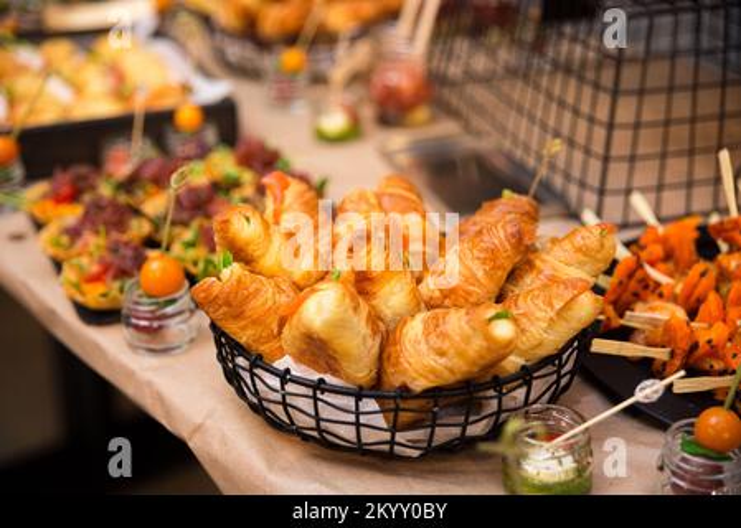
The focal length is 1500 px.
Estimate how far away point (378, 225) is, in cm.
104.6
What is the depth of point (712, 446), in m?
0.944
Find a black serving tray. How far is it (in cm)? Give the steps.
Location: (101, 131)
Edge pixels: (22, 152), (235, 113)
Span in the image = sqrt((235 - 22)^2 + (152 - 113)^2) = 217 px
Physical span: about 22.5 cm
Depth = focal length * physical span / span in the image = 1500 * 22.5 / 217 = 155.5 cm
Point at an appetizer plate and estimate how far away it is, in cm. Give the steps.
Location: (637, 372)
Edge pixels: (634, 406), (700, 228)
Span in the image = sqrt((700 - 634)^2 + (406 - 228)^2) = 190 px
Physical span: about 13.5 cm
Depth = focal length * physical span / span in the image = 1500 * 13.5 / 190 = 106.6 cm
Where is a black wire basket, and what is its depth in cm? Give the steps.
Location: (393, 406)
Edge pixels: (248, 403), (568, 386)
Span in the image = sqrt((568 - 248)^2 + (403 - 386)^2) = 320 px
Physical span: about 21.0 cm
Depth = focal length * physical span / span in the image = 1500 * 21.0 / 320 = 98.4 cm
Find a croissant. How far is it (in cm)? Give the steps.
Location: (446, 347)
Edge pixels: (382, 368), (515, 325)
Span in the image = sqrt((515 - 382)^2 + (368 - 325)^2) = 140 px
Physical span: about 8.8 cm
Depth = focal length * physical span / span in the image = 1500 * 8.8 / 140 = 94.3 cm
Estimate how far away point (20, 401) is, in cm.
201.5
